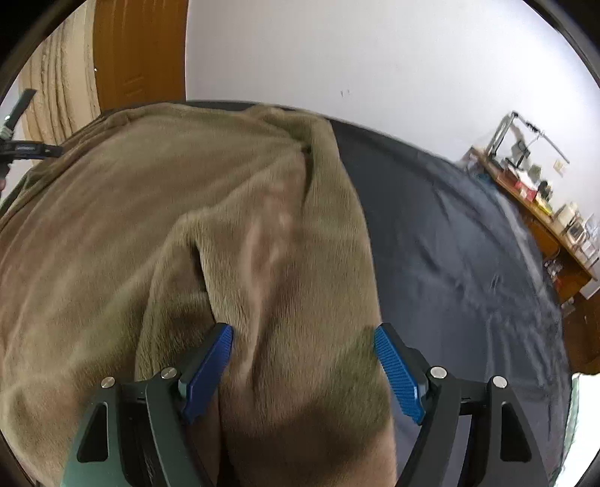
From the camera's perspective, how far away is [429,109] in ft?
3.22

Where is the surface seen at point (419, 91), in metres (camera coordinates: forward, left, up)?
(0.922, -0.654, 0.988)

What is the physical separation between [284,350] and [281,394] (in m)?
0.02

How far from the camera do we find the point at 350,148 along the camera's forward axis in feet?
1.04

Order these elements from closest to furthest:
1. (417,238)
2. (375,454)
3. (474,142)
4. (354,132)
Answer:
1. (375,454)
2. (417,238)
3. (354,132)
4. (474,142)

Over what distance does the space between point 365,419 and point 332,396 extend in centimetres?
2.0

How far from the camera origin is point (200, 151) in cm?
18.8

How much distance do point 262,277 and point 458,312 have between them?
16.8 cm

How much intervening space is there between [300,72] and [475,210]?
1.33 metres

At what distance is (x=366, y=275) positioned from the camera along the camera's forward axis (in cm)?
12.8

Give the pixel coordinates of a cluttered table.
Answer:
(533, 202)

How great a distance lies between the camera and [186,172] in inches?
6.74

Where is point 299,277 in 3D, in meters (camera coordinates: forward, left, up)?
(0.126, 0.003, -0.008)

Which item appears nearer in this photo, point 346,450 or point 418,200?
point 346,450

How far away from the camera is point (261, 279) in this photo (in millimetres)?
121

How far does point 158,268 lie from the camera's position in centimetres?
10.4

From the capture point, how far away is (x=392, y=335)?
3.67 inches

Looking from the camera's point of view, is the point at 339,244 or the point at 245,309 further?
the point at 339,244
